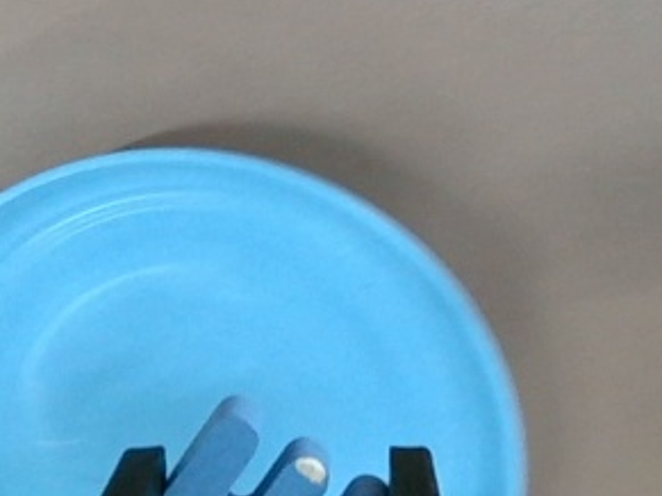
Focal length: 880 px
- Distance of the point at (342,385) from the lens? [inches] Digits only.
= 10.9
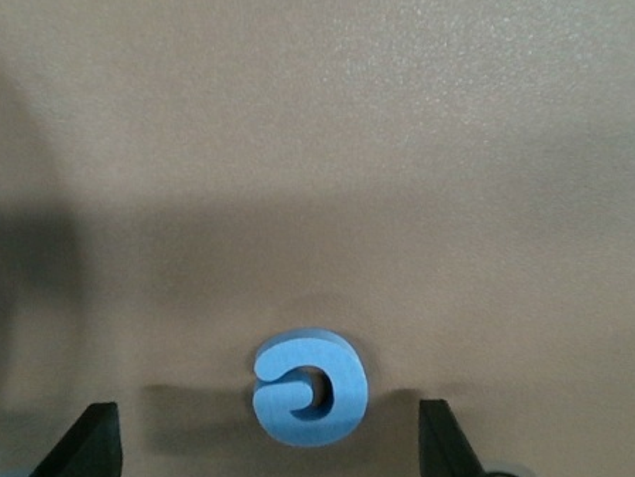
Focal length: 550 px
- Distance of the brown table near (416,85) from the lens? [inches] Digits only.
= 5.6
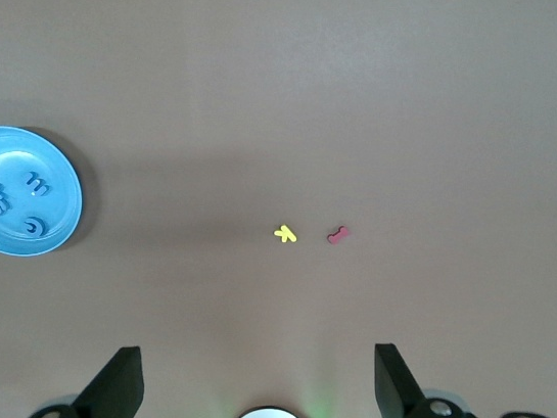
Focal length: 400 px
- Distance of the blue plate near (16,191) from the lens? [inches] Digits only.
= 23.8
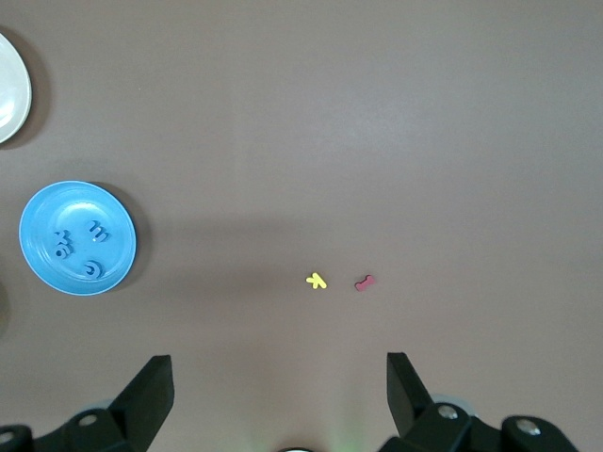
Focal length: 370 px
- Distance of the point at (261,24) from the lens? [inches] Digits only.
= 22.5
